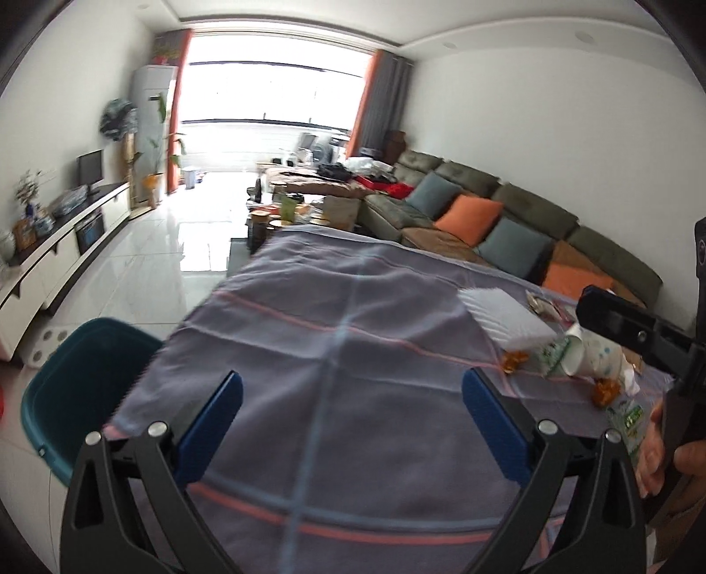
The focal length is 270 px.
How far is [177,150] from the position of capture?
2.500m

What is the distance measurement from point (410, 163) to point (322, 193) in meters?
1.153

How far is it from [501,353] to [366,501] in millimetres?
210

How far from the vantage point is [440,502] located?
0.120m

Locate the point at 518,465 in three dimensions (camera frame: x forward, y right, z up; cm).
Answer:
(5.7, 4.8, -5.0)

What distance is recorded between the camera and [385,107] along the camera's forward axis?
10.227ft

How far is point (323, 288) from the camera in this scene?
0.911 feet

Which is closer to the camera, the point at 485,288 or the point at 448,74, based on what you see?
the point at 485,288

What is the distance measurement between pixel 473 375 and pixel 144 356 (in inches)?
12.98

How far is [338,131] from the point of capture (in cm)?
417.8

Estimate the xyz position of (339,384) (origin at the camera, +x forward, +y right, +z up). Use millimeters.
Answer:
(182, -11, -64)

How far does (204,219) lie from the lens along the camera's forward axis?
7.451ft

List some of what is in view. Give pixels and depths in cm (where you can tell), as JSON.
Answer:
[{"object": "green-printed plastic wrapper", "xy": [629, 420]}, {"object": "teal bin", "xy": [75, 389]}, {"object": "counter", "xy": [344, 353], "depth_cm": 20.5}, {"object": "tipped paper cup", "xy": [591, 353]}, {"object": "white padded sheet", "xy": [503, 316], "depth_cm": 25.4}]

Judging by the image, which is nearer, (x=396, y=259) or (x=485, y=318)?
(x=485, y=318)

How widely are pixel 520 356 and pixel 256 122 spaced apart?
486.9 centimetres

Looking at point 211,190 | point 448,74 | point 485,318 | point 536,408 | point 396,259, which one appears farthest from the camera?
point 211,190

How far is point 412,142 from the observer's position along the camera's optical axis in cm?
311.2

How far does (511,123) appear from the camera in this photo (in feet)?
5.642
